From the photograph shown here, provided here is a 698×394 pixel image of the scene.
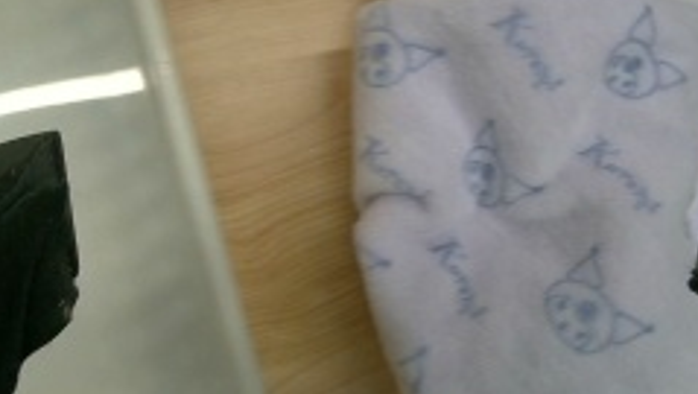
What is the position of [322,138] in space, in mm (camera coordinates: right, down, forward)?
(-10, -22, 234)

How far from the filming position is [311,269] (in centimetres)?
23.4

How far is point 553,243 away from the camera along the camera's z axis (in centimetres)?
20.5

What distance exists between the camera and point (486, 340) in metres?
0.204

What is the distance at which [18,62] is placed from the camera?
0.690 feet

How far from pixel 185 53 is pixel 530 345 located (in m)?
0.152

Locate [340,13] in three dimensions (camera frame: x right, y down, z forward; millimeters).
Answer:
(-3, -70, 235)

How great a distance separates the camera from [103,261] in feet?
0.714

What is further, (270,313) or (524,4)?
(270,313)

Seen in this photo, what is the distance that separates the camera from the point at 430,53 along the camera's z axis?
7.97 inches

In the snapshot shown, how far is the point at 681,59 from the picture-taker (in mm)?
207

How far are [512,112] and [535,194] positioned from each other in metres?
0.027

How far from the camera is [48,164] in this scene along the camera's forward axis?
8.0cm

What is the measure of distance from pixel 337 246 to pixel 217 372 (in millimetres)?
61

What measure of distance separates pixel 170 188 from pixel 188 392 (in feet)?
0.234

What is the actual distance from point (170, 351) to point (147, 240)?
3.9cm

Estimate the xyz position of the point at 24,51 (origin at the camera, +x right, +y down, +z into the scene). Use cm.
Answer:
(-11.3, -5.1, 21.1)

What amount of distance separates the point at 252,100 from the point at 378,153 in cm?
5.5

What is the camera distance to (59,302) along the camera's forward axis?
8.5 cm
